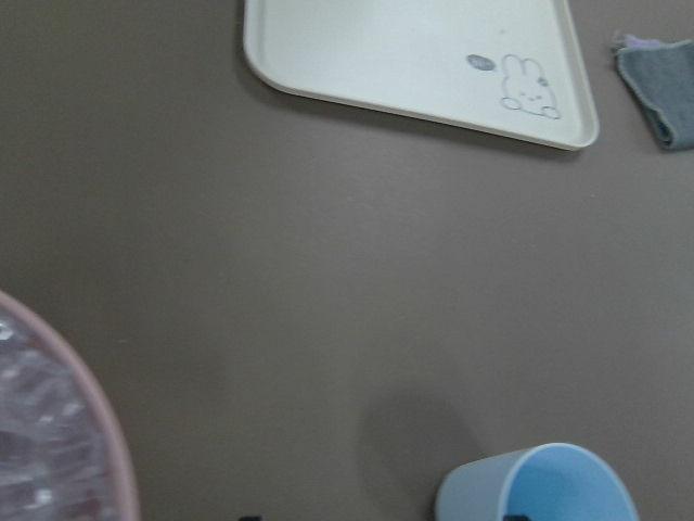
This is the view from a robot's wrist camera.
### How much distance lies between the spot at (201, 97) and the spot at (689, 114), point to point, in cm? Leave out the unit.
46.6

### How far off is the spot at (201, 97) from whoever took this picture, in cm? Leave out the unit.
34.2

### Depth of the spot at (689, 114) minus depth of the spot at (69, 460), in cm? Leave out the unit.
31.2

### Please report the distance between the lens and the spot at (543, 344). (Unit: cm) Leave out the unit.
36.1

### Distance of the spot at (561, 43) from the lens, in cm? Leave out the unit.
48.7

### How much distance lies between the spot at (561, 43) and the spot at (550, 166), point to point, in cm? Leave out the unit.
14.9

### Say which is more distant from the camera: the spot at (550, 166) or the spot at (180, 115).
spot at (550, 166)

